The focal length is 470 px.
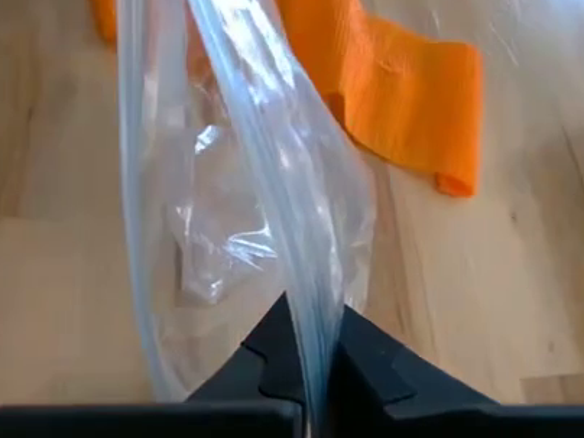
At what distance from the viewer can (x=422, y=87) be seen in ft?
0.94

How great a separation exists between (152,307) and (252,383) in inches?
5.43

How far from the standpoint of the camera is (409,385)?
63 mm

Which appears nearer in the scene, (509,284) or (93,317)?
(93,317)

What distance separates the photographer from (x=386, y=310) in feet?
0.75

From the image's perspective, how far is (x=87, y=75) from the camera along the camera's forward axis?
0.705ft

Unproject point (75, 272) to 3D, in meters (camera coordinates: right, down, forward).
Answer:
(-0.087, 0.022, 0.183)

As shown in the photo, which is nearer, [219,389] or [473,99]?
[219,389]

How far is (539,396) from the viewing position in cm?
24.2

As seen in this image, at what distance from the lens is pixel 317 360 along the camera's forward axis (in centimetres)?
7.8

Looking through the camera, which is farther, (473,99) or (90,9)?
(473,99)

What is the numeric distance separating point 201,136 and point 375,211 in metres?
0.10

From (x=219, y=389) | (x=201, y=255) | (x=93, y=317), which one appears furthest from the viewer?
(x=201, y=255)

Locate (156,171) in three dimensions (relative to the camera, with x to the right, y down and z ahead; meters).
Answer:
(-0.060, -0.021, 0.204)

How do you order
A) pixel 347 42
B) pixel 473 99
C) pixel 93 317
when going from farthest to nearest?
1. pixel 473 99
2. pixel 347 42
3. pixel 93 317

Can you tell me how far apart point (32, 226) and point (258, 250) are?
9.4 cm

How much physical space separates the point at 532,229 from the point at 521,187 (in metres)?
0.03

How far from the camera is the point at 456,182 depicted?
0.871 feet

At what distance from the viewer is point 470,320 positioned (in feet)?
0.80

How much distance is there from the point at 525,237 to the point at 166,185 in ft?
0.68

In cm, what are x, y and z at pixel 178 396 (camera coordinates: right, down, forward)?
(-4.5, 7.0, 18.0)

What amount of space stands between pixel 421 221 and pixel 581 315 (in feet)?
0.36

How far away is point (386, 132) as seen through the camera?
26.5 cm
